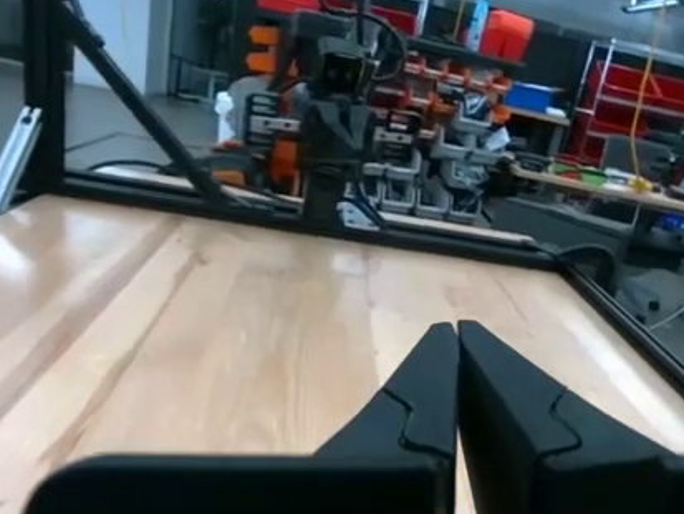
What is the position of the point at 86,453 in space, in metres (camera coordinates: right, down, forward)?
(-0.147, 0.114, 0.328)

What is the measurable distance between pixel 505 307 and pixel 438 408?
598 millimetres

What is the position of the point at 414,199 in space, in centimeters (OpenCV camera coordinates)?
(34.4, -26.5, 248.8)

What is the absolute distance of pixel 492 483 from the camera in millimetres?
76

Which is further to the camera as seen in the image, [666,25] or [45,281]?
[666,25]

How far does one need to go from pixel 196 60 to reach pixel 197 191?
190.37 inches

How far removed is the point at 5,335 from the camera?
1.402ft

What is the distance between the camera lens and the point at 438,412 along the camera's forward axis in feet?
0.221

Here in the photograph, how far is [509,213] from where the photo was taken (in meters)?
2.298

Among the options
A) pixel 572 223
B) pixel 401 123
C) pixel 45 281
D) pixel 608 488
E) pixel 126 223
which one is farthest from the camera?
pixel 572 223

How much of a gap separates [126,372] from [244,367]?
0.274 ft

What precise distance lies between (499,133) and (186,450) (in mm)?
2394

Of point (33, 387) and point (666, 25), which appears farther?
point (666, 25)

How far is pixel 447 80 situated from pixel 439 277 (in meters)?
1.872

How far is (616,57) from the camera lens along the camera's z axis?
4.466 metres

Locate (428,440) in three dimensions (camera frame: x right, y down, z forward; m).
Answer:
(0.010, 0.021, 0.060)

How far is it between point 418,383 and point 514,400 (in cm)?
1.4

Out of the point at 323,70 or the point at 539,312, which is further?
the point at 539,312

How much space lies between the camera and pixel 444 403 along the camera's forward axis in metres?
0.070

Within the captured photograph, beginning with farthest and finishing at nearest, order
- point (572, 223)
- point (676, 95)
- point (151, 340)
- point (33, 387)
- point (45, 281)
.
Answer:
1. point (676, 95)
2. point (572, 223)
3. point (45, 281)
4. point (151, 340)
5. point (33, 387)

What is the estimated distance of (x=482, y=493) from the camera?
8.1 centimetres

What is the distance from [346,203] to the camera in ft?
2.643

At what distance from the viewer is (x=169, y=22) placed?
5057mm
